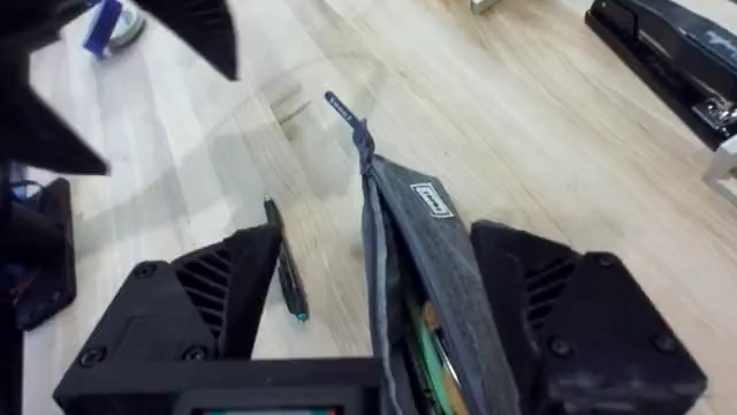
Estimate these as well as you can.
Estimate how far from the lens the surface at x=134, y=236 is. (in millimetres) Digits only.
480
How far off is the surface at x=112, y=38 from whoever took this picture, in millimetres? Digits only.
700
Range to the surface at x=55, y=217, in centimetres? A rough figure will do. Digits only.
53
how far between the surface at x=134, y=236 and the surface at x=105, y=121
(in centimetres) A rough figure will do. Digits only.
24
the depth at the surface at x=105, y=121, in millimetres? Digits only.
614
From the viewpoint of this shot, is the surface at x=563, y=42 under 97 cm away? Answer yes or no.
Yes.
